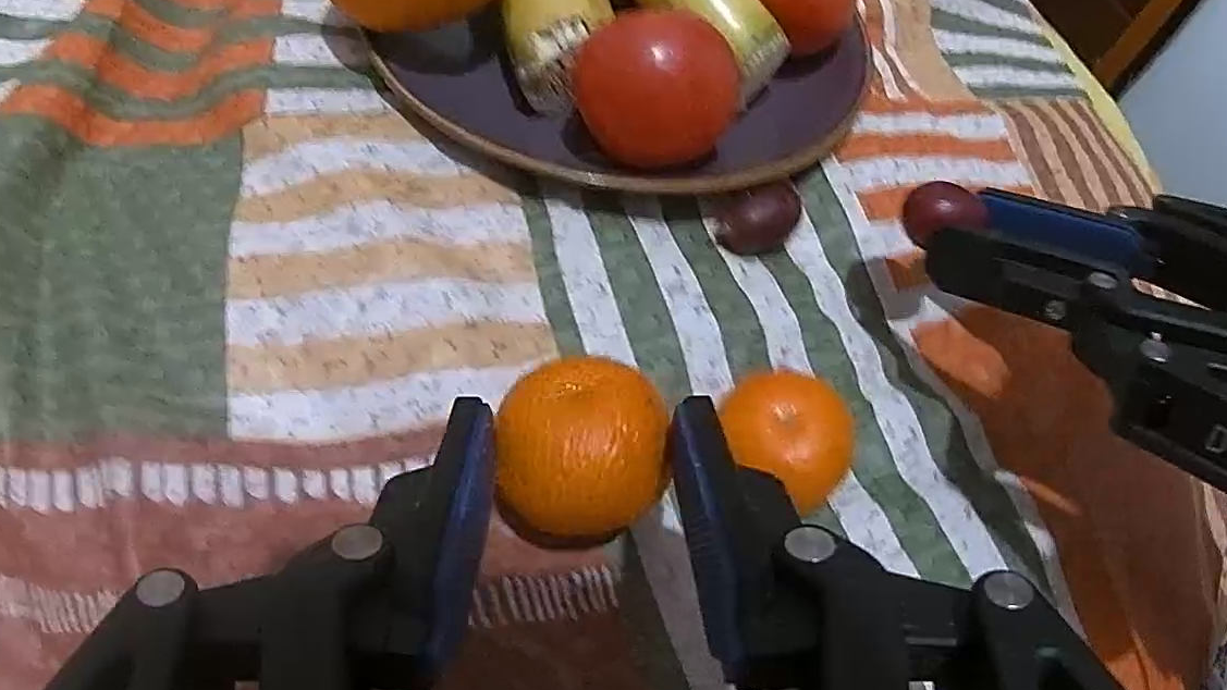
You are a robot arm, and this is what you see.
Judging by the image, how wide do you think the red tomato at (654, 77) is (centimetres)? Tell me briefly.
For the red tomato at (654, 77), the width is 4.6 centimetres.
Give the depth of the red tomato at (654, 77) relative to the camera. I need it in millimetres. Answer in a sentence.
The estimated depth of the red tomato at (654, 77) from the camera is 170 millimetres.
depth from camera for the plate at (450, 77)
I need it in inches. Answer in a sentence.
Along the camera's viewing axis, the plate at (450, 77) is 8.0 inches out.
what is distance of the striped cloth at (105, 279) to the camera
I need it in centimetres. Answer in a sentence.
Along the camera's viewing axis, the striped cloth at (105, 279) is 14.6 centimetres out.
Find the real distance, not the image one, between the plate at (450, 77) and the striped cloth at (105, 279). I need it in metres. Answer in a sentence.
The vector from the plate at (450, 77) to the striped cloth at (105, 279) has a length of 0.120 metres.
